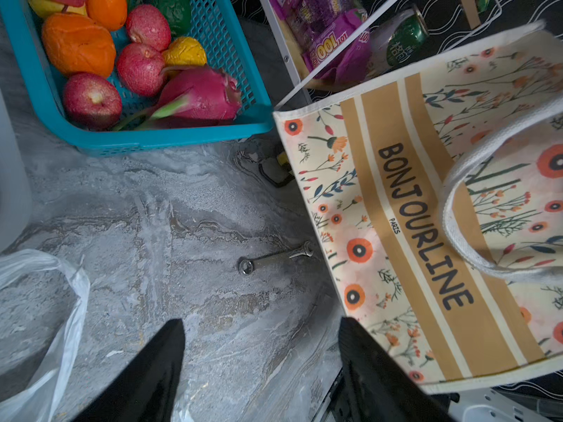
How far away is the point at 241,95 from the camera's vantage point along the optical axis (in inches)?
13.82

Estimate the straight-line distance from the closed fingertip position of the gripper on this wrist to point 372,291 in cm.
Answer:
21.1

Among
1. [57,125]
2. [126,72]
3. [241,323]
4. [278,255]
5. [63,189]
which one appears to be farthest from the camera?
[278,255]

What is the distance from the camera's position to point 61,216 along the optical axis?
0.748 feet

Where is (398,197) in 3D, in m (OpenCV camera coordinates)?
(0.129, -0.015, 0.275)

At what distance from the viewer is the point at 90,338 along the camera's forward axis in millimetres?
225

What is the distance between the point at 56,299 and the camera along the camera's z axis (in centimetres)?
21.4

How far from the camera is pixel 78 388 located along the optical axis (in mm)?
213

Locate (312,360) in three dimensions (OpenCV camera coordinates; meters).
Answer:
(0.050, 0.232, 0.411)

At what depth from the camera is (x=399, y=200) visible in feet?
0.899

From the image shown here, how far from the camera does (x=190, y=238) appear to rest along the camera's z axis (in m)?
0.316

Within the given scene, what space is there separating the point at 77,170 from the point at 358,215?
32.4cm

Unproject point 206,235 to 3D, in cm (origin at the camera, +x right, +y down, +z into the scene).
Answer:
(-10.9, 3.2, 33.4)

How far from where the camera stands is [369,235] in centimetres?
28.1

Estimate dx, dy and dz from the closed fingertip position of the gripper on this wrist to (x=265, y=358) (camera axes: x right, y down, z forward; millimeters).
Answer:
(-17, 152, 254)

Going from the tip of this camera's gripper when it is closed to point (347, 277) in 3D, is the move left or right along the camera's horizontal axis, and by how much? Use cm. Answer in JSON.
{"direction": "right", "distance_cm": 8.2}

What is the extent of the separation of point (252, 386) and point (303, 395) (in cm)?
10.0

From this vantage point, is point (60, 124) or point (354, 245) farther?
point (354, 245)

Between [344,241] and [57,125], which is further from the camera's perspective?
[344,241]

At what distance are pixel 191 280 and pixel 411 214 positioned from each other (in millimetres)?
273

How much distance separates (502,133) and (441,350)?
0.625 feet

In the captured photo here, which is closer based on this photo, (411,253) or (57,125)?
(57,125)

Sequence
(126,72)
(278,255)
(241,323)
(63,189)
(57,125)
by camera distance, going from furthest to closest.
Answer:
(278,255)
(241,323)
(126,72)
(63,189)
(57,125)

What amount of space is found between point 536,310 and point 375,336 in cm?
13.4

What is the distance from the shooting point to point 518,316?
22.8cm

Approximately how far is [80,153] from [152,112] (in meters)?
0.091

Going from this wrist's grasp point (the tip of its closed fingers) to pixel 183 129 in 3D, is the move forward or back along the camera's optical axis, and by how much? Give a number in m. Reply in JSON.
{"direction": "forward", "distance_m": 0.135}
